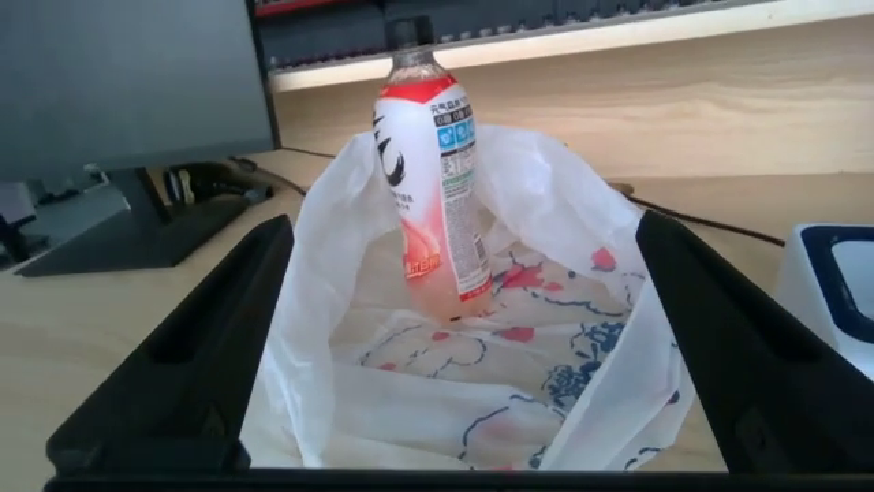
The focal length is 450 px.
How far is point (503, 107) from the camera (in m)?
0.517
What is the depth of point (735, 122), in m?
0.453
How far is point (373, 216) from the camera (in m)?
0.392
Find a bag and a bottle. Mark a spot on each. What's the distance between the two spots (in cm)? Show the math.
Bag: at (551, 388), depth ≈ 26.2 cm
Bottle: at (424, 116), depth ≈ 26.0 cm
Offset across the image ≈ 17.4 cm
Depth offset = 26.2 - 26.0 = 0.2 cm
Total distance = sqrt(offset across the image^2 + depth offset^2) = sqrt(17.4^2 + 0.2^2) = 17.4 cm
